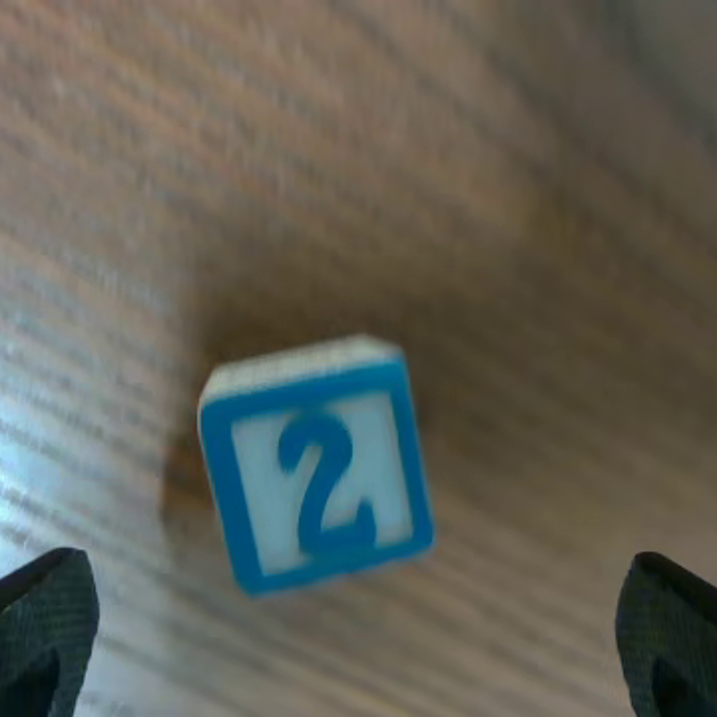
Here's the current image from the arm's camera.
Describe the move, relative to the hand, that would put the fingertips at the cube near (309, 425). Use inches.
Answer: Left 0 inches, then up 1 inch, then forward 0 inches.
